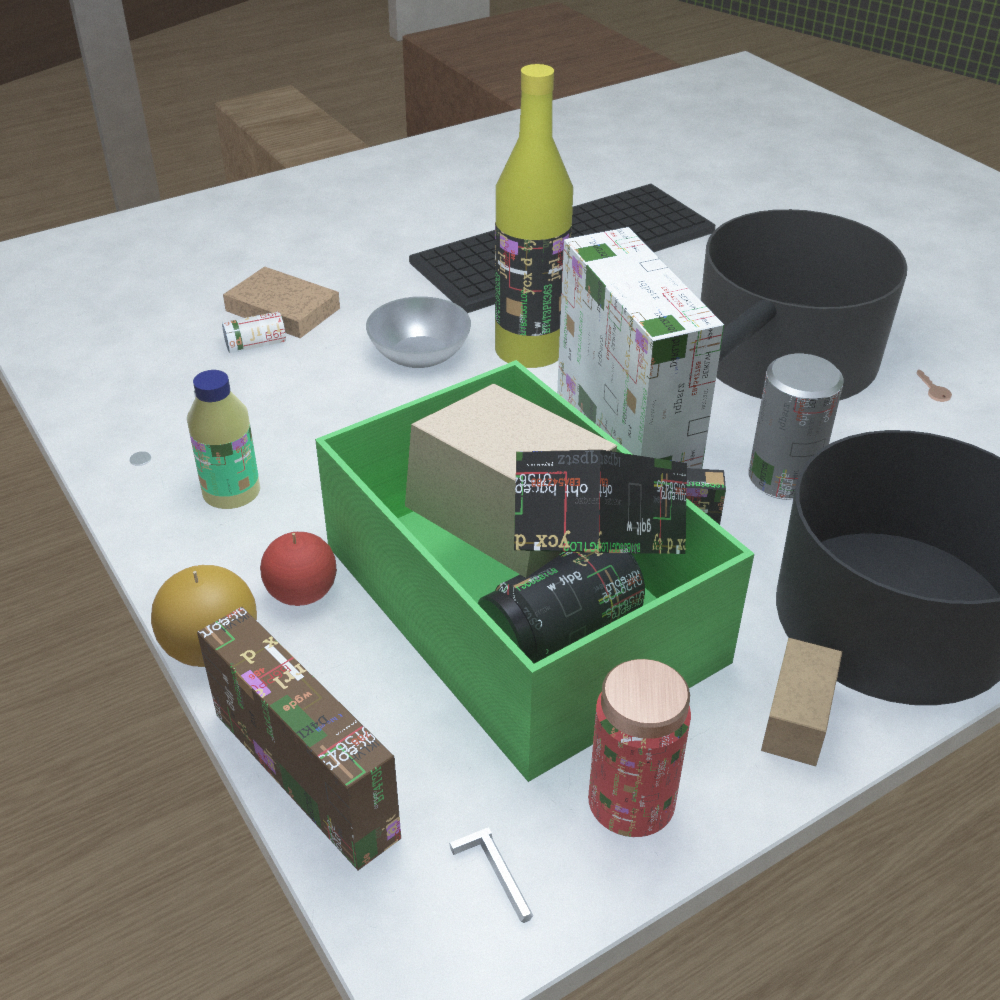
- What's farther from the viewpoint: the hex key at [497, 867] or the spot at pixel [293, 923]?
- The spot at pixel [293, 923]
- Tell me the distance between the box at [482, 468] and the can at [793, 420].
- About 0.302 m
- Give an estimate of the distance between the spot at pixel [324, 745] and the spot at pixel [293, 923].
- About 0.943 m
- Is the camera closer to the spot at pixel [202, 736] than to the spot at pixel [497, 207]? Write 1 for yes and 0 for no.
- 1
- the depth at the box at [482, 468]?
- About 0.903 m
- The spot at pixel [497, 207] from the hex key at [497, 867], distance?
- About 0.643 m
